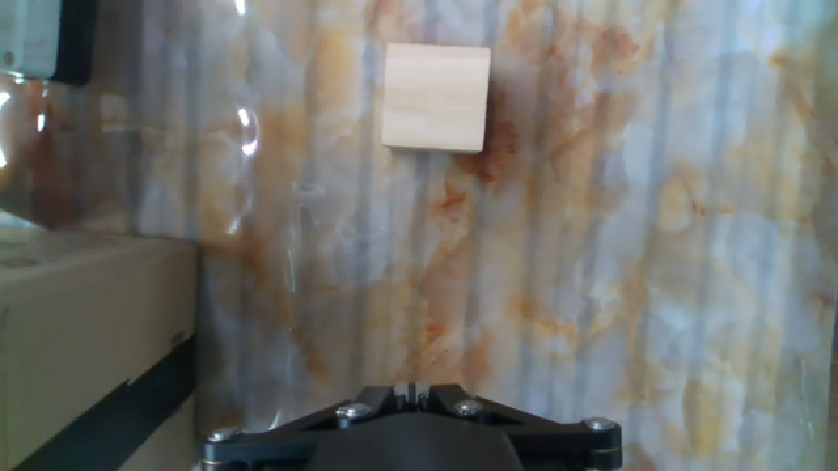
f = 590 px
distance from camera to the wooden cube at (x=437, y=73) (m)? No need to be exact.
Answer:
0.34
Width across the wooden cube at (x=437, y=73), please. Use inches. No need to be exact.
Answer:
2
